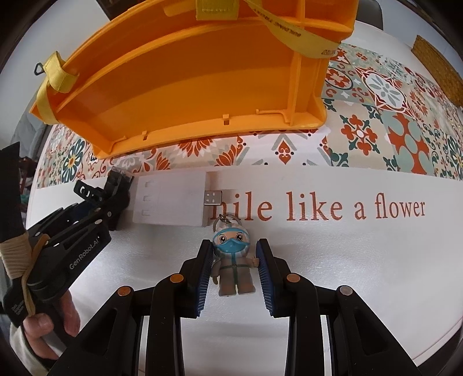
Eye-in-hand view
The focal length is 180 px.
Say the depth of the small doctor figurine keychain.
roughly 10.7 cm
